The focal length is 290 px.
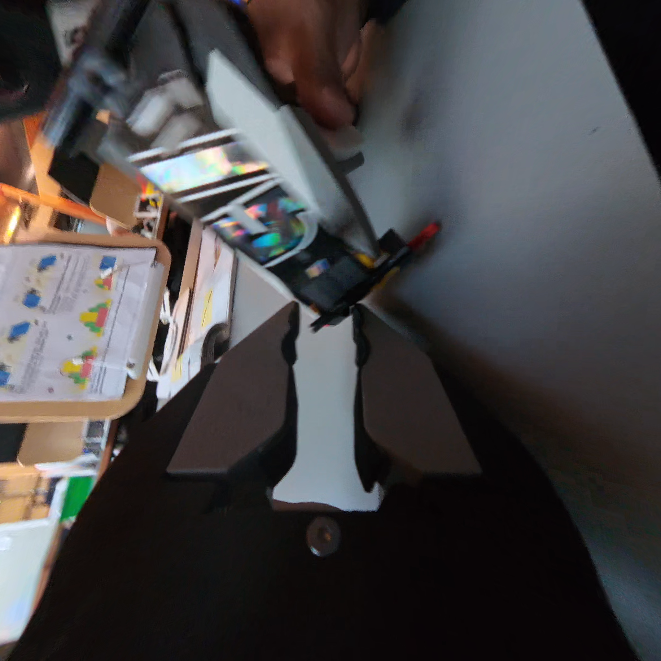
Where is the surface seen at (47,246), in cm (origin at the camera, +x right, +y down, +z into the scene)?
(-51.5, -15.3, 52.5)

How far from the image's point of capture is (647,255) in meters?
0.076

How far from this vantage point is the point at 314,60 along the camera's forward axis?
139 mm

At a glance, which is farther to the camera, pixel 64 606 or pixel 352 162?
pixel 352 162

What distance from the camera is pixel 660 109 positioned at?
8.5cm

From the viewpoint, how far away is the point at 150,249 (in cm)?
54.9

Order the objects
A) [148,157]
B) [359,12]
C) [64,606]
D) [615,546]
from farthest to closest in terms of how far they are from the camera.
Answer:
[359,12] > [148,157] > [615,546] > [64,606]

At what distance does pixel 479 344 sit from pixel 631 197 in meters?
0.056

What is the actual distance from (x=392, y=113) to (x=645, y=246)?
15.1cm

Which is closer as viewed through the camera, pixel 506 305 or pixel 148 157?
pixel 506 305

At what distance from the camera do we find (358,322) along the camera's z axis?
12.5 centimetres

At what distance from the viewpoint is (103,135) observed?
0.112 meters

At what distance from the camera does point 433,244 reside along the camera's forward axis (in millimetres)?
131

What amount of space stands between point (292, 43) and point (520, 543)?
20.5 centimetres

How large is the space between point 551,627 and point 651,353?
0.067 meters

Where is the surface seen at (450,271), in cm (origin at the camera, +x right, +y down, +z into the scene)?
(5.0, -2.5, 12.1)

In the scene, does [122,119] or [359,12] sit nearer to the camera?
[122,119]

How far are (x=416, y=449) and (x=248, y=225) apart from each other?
4.25 inches

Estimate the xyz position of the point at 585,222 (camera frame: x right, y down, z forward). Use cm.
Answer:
(7.6, -3.2, 8.8)

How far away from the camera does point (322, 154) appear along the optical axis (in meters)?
0.113

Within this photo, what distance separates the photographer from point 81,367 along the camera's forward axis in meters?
0.454

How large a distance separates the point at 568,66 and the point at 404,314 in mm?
101

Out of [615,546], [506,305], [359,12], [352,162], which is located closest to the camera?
[615,546]
